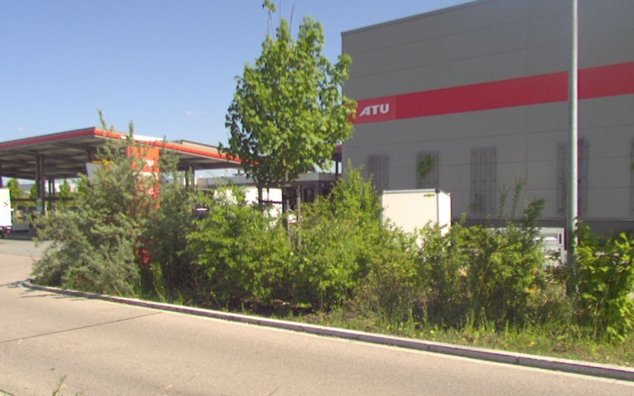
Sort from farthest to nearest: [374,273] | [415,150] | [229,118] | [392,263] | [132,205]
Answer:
[415,150], [132,205], [229,118], [374,273], [392,263]

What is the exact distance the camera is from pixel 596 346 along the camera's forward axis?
22.2 feet

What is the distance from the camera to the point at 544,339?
22.9 feet

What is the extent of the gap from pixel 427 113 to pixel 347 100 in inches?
589

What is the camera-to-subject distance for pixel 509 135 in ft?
79.3

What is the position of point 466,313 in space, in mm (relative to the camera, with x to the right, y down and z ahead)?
(2007, 1512, 8650)

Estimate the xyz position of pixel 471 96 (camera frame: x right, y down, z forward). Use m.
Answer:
(5.93, -3.78, 25.18)

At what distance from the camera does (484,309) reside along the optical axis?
9.20 m

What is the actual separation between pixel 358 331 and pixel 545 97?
18.1 meters

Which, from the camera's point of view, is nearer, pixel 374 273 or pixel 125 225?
pixel 374 273

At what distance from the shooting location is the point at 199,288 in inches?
516

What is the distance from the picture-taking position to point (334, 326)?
829 cm

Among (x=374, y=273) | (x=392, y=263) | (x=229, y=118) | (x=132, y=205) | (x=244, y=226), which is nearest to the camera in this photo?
(x=392, y=263)

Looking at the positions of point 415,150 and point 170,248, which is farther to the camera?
point 415,150

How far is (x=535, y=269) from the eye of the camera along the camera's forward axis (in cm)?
740

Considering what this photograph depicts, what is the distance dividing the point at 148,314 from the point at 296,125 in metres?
3.93

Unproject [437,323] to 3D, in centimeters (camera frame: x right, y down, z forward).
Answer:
(150, 152, 799)

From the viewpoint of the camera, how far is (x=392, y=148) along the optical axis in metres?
27.5

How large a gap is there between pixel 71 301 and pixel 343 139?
6.05m

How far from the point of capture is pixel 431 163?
26226mm

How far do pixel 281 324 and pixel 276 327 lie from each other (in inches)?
3.1

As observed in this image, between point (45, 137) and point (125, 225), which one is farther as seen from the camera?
point (45, 137)

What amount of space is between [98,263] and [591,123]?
17435 millimetres
